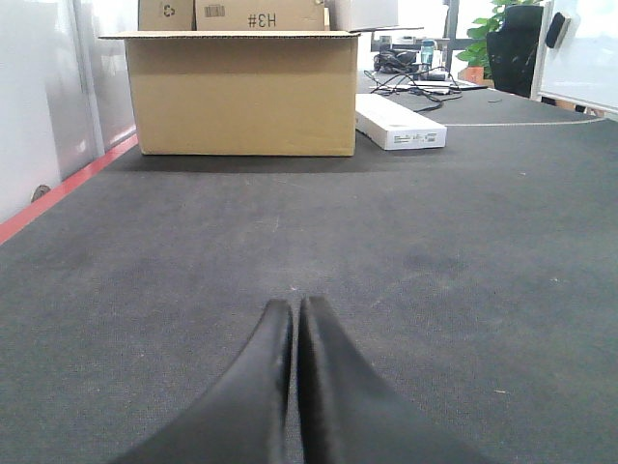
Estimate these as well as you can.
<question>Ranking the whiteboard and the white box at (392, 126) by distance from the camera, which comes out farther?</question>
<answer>Farther: the whiteboard</answer>
